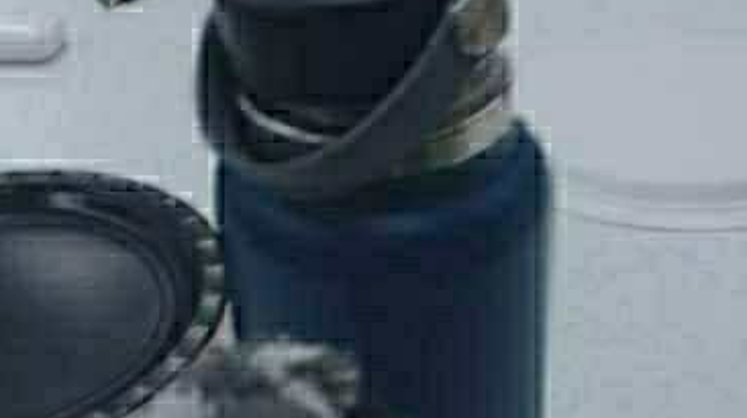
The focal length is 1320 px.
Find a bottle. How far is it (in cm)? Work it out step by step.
Pixel: (384, 178)
Opposite edges: (224, 236), (548, 183)
Size in the image = √((548 − 224)² + (236 − 183)²) = 328 px
True size ≈ 7.7 cm
Depth = focal length × true size / size in the image = 1320 × 7.7 / 328 = 31.0 cm
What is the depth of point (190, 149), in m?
0.679
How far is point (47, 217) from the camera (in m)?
0.626
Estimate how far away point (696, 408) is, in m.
0.510
